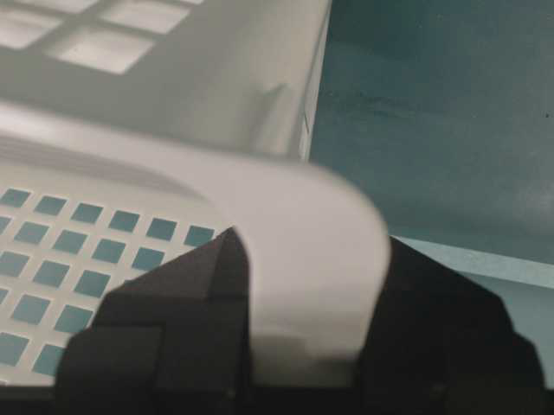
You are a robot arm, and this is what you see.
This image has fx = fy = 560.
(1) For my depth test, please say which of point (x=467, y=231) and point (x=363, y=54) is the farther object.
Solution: Point (x=467, y=231).
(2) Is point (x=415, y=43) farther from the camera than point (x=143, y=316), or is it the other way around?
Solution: Point (x=415, y=43).
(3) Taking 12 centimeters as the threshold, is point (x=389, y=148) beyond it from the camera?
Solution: Yes.
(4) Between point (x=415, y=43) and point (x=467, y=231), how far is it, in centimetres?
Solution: 8.3 centimeters.
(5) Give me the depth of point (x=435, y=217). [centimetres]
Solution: 23.3 centimeters.
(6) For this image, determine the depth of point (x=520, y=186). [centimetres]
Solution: 21.7 centimeters.
